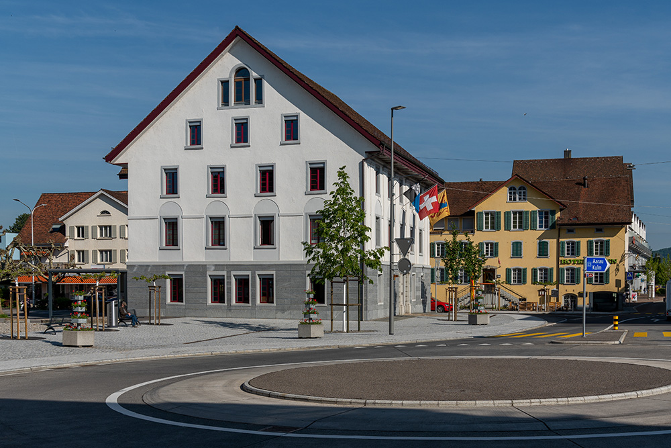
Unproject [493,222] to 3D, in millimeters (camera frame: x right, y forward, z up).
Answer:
(15635, 72625, 133)

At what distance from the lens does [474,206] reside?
72.9 metres

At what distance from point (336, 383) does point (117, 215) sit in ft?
208

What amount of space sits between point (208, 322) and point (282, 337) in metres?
10.9

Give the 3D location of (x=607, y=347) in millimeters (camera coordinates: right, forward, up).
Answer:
(8903, 24016, -4040)

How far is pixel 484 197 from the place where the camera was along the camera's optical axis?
72.9 m

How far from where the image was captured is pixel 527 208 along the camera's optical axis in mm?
71250

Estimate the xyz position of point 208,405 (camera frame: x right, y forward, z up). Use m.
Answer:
(-2.18, 12.59, -3.11)

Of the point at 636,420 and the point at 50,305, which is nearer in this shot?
the point at 636,420

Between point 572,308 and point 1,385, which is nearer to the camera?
point 1,385

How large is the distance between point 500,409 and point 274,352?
13969 mm

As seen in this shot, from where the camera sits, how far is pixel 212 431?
10.4 m

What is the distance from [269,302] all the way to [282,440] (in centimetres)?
3375

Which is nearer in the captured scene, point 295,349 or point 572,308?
point 295,349

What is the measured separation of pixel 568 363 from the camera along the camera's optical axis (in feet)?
58.4

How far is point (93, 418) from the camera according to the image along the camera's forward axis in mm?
11570

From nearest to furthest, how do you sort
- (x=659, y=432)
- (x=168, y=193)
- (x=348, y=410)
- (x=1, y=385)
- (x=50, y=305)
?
(x=659, y=432) → (x=348, y=410) → (x=1, y=385) → (x=50, y=305) → (x=168, y=193)

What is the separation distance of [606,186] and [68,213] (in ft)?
177

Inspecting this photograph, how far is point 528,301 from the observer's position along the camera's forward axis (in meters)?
70.7

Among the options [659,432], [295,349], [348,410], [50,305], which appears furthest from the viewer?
[50,305]

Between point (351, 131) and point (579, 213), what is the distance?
3590cm

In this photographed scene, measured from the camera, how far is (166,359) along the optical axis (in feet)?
74.6

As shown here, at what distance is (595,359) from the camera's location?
19938 millimetres
